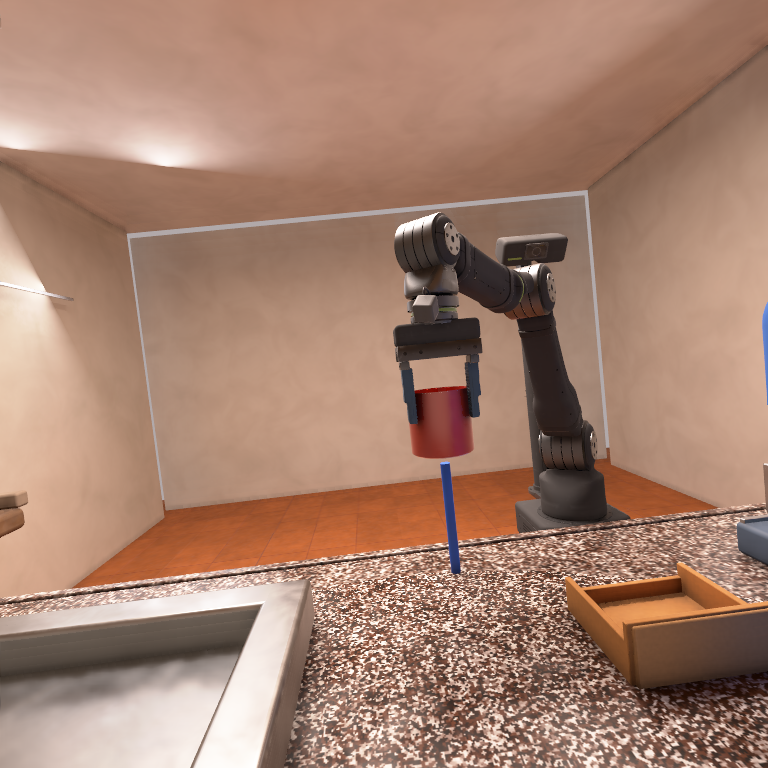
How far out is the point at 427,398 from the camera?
1.930 feet

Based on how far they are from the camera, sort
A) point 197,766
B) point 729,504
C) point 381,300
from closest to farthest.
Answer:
point 197,766, point 729,504, point 381,300

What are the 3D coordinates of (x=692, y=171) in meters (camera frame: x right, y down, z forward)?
(2.121, -1.461, 3.017)

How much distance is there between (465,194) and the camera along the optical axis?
13.650 feet

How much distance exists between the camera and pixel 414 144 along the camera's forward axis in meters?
3.09

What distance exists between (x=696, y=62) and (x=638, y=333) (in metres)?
1.95

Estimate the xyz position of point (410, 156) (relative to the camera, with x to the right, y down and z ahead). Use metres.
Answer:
(0.197, -1.693, 3.266)

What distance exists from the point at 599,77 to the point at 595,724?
10.383ft

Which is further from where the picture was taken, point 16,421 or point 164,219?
point 164,219

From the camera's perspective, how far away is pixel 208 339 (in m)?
4.50

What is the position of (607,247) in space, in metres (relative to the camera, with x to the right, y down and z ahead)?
(2.098, -1.282, 4.121)

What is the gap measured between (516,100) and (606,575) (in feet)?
9.51

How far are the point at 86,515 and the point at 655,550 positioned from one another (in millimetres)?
3636

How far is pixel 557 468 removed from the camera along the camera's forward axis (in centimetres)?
109.7

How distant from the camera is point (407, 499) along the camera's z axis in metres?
4.06

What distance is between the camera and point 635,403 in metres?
3.95

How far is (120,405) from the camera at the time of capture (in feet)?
12.33

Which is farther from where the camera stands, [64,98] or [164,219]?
[164,219]

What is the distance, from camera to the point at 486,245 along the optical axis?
4.58m

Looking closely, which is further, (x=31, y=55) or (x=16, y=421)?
(x=16, y=421)

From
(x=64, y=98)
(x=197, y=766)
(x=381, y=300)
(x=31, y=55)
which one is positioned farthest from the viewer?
(x=381, y=300)

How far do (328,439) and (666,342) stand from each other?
3.16 metres

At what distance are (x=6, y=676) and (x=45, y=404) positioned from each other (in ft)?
9.62
